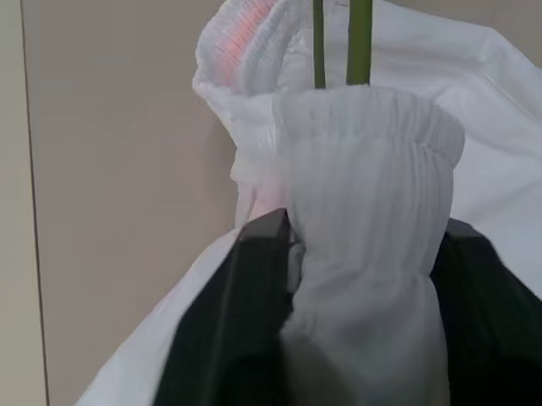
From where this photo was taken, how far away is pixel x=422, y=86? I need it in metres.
Maybe 0.264 metres.
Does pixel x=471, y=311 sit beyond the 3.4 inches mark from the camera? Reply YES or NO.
NO
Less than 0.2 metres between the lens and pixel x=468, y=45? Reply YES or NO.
NO
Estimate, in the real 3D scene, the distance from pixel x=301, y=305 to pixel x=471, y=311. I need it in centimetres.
It's about 2.3 centimetres.
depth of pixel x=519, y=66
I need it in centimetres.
The camera is 25.3 centimetres from pixel x=519, y=66.
